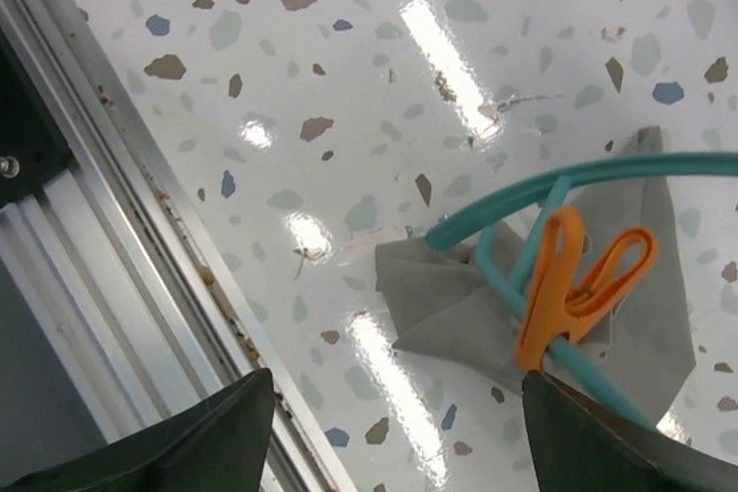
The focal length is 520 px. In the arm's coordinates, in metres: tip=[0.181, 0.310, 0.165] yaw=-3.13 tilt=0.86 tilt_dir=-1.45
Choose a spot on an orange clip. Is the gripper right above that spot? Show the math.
Orange clip: pixel (566, 311)
Spot straight below the gripper: (434, 343)
Error right in the picture ≈ 0.049 m
Error up in the picture ≈ 0.020 m
Picture right, in the arm's axes = (cos(yaw), sin(yaw)) = (cos(-3.13), sin(-3.13)) = (-1.000, -0.012)
Picture up, in the arm's axes = (-sin(yaw), cos(yaw)) = (0.012, -1.000)
Move = error right · picture right + error up · picture up = 0.049 · (-1.000, -0.012) + 0.020 · (0.012, -1.000) = (-0.049, -0.021) m
New position = tip + move = (0.181, 0.310) + (-0.049, -0.021) = (0.132, 0.289) m
Length of the move = √((-0.049)² + (-0.021)²) = 0.053 m
Lined up (within 0.02 m)? 0.053 ≥ 0.02, so no
